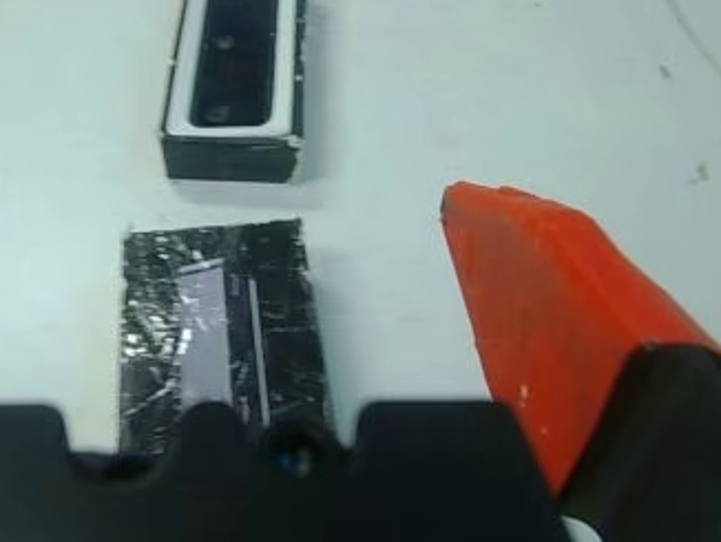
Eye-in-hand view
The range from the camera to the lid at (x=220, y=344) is 7 in.
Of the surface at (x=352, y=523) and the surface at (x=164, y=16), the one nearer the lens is the surface at (x=352, y=523).
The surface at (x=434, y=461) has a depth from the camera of 2 in.
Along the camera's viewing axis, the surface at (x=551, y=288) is 4 in out.
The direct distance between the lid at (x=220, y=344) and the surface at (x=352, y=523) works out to 5 in.
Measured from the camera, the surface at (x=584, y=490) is 4 in away.
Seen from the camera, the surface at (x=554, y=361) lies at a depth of 4 in.
